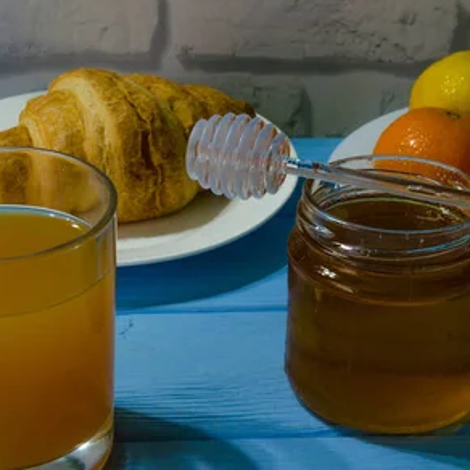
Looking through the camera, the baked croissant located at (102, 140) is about 68.7cm away.
